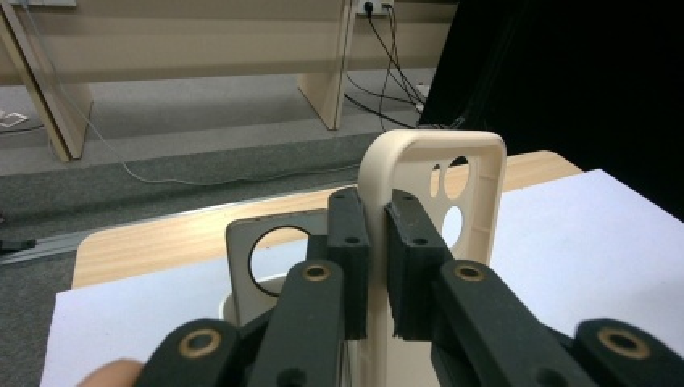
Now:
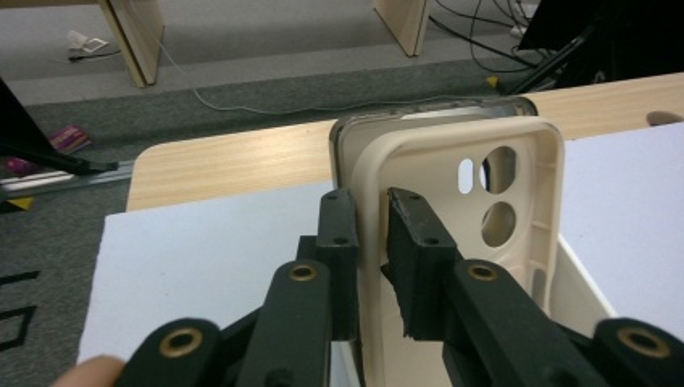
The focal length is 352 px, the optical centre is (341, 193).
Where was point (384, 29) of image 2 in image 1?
[307, 106]
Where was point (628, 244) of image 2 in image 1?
hidden
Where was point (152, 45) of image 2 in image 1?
[79, 121]
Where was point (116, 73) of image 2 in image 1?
[37, 148]
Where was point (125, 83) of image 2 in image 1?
[46, 158]
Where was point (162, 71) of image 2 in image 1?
[88, 146]
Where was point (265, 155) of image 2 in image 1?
[190, 236]
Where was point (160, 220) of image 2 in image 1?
[104, 293]
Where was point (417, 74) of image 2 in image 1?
[337, 145]
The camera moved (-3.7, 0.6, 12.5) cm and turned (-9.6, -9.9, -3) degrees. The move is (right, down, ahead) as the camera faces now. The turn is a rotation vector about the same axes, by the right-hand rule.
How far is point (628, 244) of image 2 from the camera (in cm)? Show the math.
In image 1: hidden, so can't triangulate
Estimated depth: about 25.6 cm
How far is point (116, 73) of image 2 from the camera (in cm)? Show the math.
In image 1: (37, 148)
Lens distortion: small
Without the rotation = (37, 148) rotated by (9.6, 9.9, 3) degrees = (125, 82)
Disparity in x = 125 - 116 = 9 px, too small to triangulate
Estimated depth: about 155.2 cm
